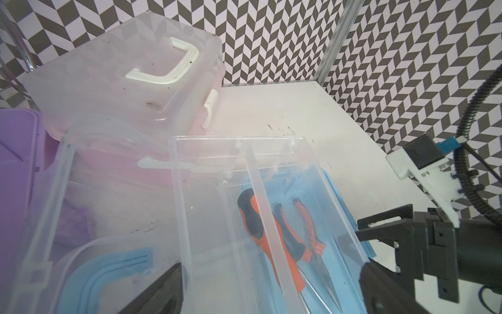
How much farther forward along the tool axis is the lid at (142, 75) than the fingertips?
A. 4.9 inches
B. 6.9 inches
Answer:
B.
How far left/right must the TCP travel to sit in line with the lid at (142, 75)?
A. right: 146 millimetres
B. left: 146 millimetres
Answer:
B.
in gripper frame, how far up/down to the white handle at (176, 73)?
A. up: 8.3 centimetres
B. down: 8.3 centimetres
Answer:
A.
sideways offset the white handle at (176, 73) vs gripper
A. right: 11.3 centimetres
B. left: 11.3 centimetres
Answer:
B.
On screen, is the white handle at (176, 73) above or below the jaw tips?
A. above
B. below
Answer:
A.
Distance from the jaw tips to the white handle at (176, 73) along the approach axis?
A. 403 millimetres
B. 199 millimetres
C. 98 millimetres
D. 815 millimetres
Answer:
B.
